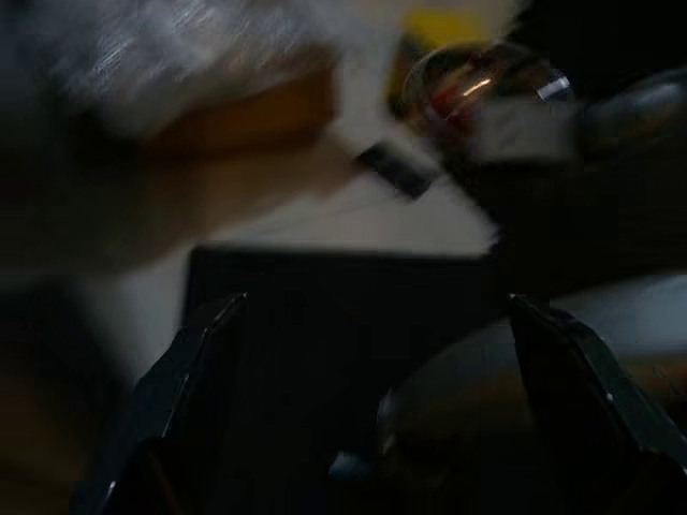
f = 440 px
* **the spot at (406, 190) distance to camera:** 45 inches.
* **farther one between the spot at (620, 414) and the spot at (208, 26):** The spot at (208, 26).
* **measured depth of the spot at (97, 184):** 37 inches.
* **the spot at (316, 23) camera distance:** 34 inches.
* **depth reading for the spot at (145, 70):** 28 inches.
* **the spot at (145, 70) distance from the spot at (208, 26):** 5 inches.
